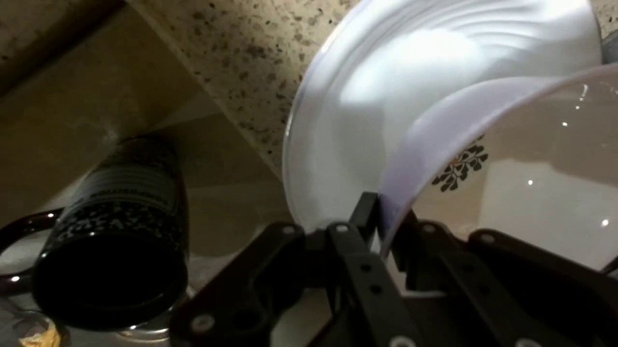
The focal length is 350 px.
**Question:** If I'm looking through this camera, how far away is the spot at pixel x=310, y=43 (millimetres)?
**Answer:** 182 mm

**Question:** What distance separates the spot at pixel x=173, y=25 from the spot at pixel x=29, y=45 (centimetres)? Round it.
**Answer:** 6 cm

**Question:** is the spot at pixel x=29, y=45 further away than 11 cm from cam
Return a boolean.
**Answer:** true

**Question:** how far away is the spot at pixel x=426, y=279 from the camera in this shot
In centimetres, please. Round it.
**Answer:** 12 cm

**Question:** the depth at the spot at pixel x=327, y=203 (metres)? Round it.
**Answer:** 0.21 m

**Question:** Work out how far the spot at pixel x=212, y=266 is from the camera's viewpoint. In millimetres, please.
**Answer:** 405 mm

